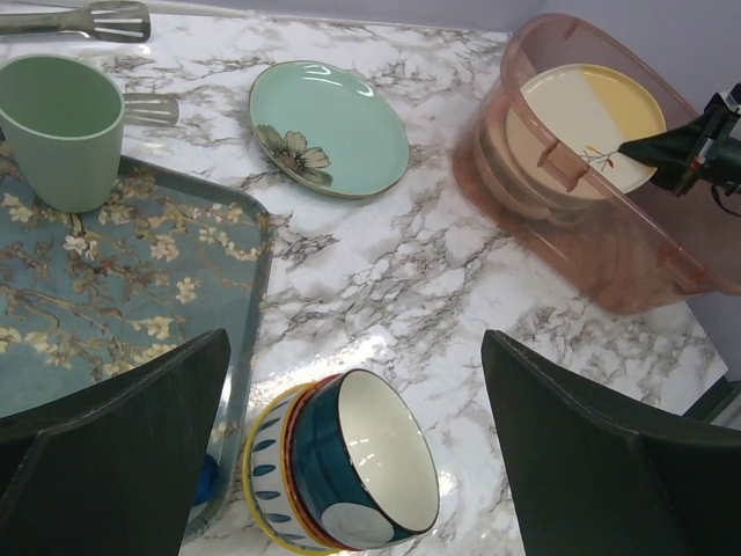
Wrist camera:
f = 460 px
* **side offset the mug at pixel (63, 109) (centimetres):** left: 23
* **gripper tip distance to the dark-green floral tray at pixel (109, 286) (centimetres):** 31
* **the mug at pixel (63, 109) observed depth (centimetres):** 35
